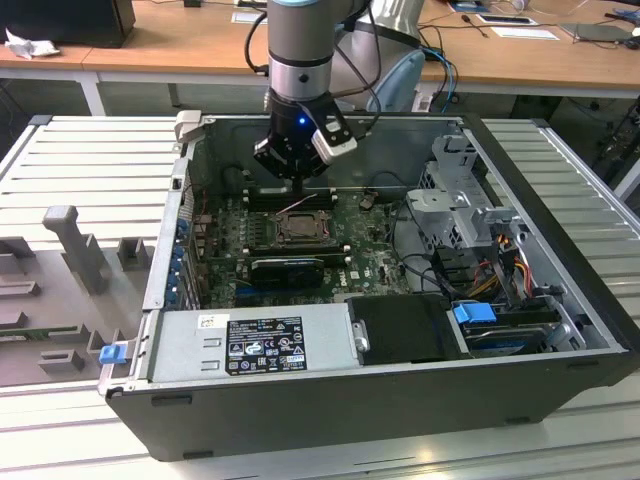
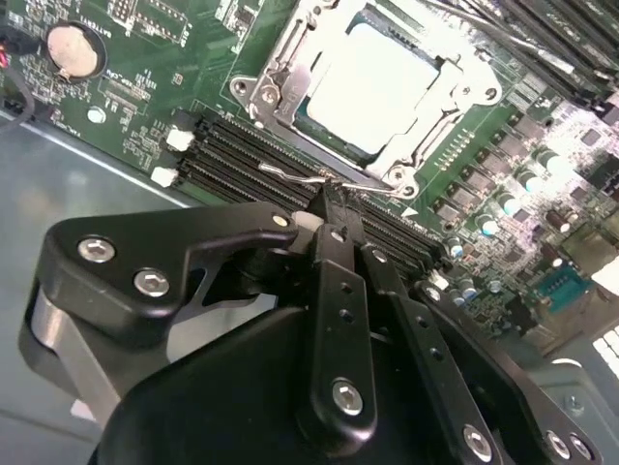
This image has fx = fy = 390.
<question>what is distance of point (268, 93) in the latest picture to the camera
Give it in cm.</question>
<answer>Around 16.4cm.</answer>
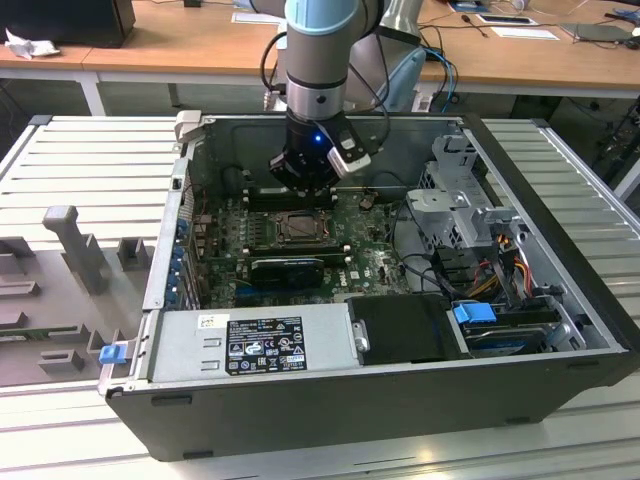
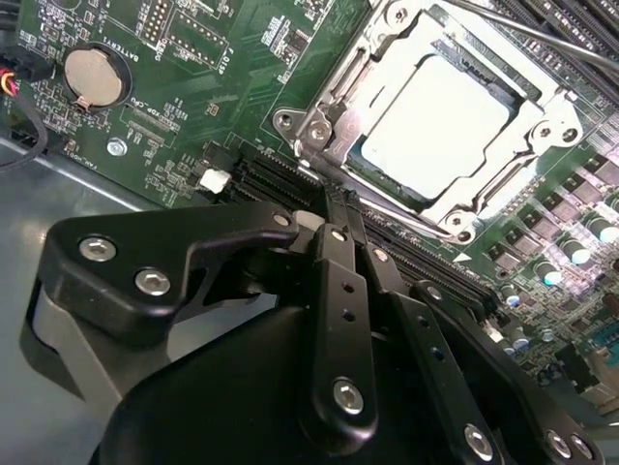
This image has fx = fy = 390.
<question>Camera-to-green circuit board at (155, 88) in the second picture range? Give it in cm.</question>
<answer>Around 17.0cm.</answer>
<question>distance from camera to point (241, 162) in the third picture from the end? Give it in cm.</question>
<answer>Around 18.4cm.</answer>
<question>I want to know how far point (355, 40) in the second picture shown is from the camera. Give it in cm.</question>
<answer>Around 14.9cm.</answer>
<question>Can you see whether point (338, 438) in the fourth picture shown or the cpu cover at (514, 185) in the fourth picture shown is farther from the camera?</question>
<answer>The cpu cover at (514, 185) in the fourth picture shown.</answer>
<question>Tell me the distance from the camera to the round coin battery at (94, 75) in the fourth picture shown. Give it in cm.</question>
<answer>Around 13.5cm.</answer>
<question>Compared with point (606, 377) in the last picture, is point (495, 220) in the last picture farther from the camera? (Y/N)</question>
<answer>N.</answer>
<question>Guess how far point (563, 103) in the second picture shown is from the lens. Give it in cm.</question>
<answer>Around 16.8cm.</answer>
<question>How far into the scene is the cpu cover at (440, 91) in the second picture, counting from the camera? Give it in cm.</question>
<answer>Around 16.0cm.</answer>
